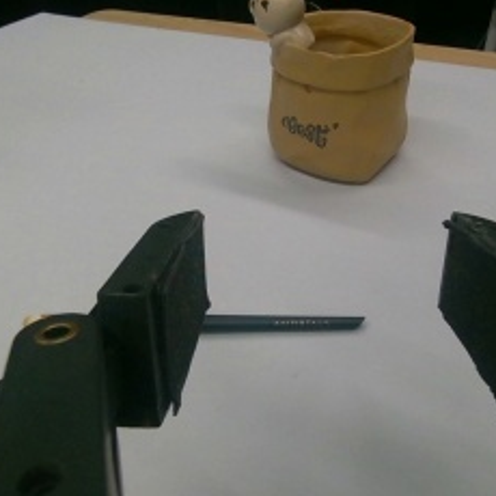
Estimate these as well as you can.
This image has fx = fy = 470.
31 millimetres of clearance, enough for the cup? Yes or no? No.
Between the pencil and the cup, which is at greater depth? cup
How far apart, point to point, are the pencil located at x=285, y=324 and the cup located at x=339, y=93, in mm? 120
